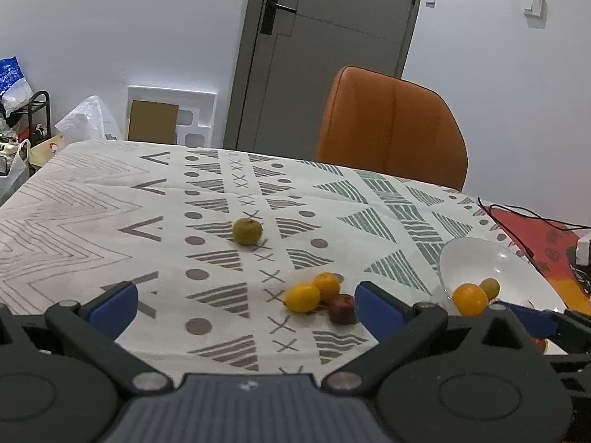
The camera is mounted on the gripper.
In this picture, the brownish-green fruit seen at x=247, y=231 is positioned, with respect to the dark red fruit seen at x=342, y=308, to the left.
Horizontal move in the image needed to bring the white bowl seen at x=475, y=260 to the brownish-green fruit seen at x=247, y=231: left.
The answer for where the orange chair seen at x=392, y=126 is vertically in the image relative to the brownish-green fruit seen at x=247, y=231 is up.
